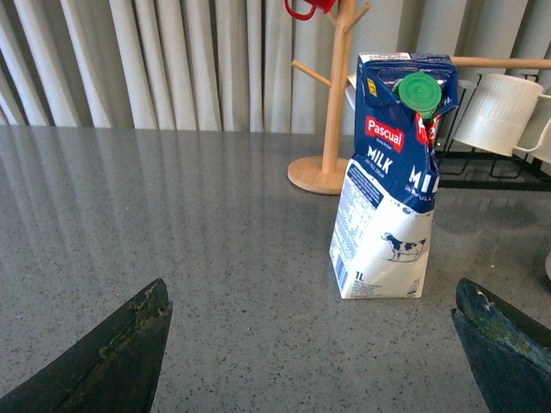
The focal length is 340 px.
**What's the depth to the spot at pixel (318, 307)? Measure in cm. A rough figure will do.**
30 centimeters.

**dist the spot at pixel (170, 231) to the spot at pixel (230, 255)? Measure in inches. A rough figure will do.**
4 inches.

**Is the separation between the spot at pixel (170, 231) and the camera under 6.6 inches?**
No.

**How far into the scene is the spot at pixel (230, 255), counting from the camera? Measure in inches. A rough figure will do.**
14 inches.

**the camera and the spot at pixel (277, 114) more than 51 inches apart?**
No.

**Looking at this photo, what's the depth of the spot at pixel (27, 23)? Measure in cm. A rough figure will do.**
65 centimeters.

